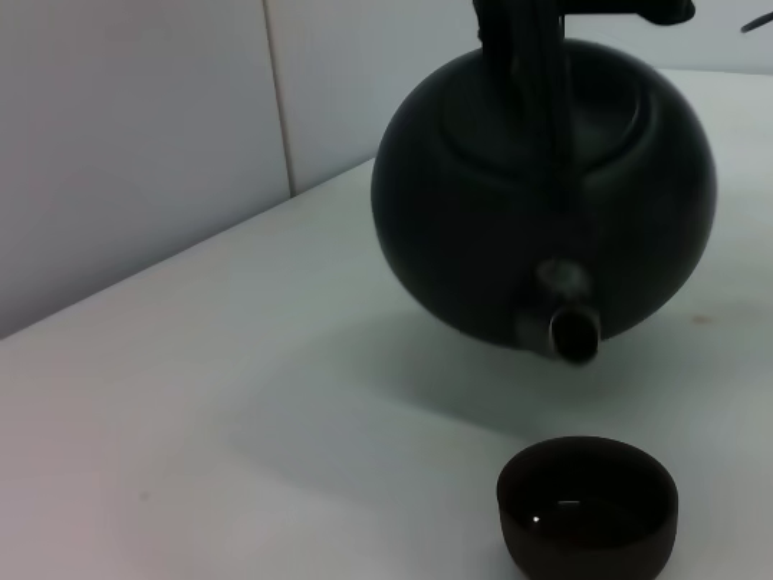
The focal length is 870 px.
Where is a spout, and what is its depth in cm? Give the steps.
Position in the image: (575, 332)
Edges: (550, 356), (577, 264)
Apparent size = √((577 − 550)² + (356 − 264)²) = 96 px
Real size ≈ 3.1 cm
Depth = focal length × real size ÷ apparent size = 870 × 3.1 ÷ 96 = 28.1 cm
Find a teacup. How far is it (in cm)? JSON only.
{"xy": [588, 511], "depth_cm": 27.1}
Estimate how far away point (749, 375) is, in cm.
34.9
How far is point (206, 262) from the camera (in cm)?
48.4
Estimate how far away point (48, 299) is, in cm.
44.2
